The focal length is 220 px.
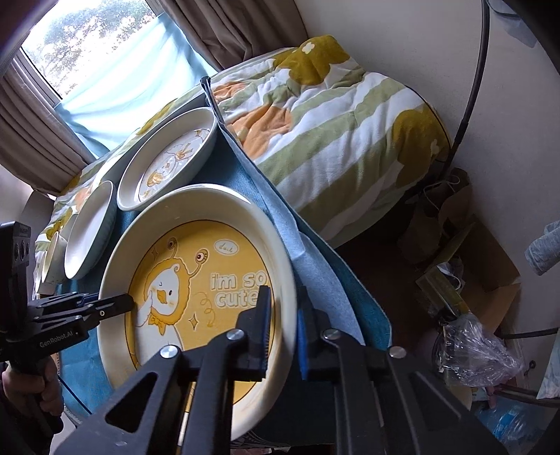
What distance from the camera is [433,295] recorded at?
1.937 feet

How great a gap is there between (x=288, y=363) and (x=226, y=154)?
206 mm

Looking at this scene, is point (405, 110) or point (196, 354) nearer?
point (196, 354)

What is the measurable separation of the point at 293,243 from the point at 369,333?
0.080 m

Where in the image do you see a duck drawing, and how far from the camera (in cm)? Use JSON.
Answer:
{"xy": [168, 165], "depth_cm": 25.8}

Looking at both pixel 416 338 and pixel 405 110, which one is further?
pixel 416 338

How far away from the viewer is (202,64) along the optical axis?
0.988m

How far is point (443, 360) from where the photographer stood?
0.371 meters

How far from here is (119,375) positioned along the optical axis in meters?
0.117

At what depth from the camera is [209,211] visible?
16.6cm

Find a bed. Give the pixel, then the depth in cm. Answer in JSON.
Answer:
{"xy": [333, 123], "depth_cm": 44.9}

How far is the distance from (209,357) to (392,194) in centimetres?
56.2

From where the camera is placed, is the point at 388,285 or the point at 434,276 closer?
the point at 434,276

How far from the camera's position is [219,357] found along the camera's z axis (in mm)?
66

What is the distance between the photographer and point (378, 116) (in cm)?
41.8

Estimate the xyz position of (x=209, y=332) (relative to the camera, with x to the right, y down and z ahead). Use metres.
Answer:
(-0.050, 0.066, 0.135)

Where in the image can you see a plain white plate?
(91, 231)

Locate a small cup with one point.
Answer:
(53, 259)

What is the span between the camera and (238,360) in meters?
0.070

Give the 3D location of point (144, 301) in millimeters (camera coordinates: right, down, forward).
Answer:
(-125, 58, 162)

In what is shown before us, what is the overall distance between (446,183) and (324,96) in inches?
17.23
